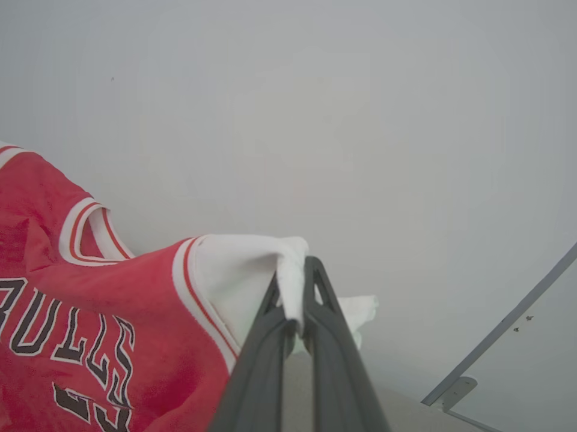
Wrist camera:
which is deeper the spot at pixel (555, 284) or the spot at pixel (398, 104)
Answer: The spot at pixel (555, 284).
At what distance from the camera does the spot at pixel (198, 198) appear?
Answer: ~564 mm.
Which is at less depth: the spot at pixel (491, 182) or the spot at pixel (158, 126)?
Answer: The spot at pixel (491, 182).
How far does the spot at pixel (491, 182) sit from the spot at pixel (555, 284)?
Answer: ~224 mm.
Depth estimate for the spot at pixel (520, 248), please.
Answer: ~462 mm.
Not the pixel distance, the real one: how far is the spot at pixel (520, 248) from the spot at pixel (158, 126)?
Answer: ~620 mm.
Please report the distance between the lens and the spot at pixel (63, 69).
Answer: ~486 mm.
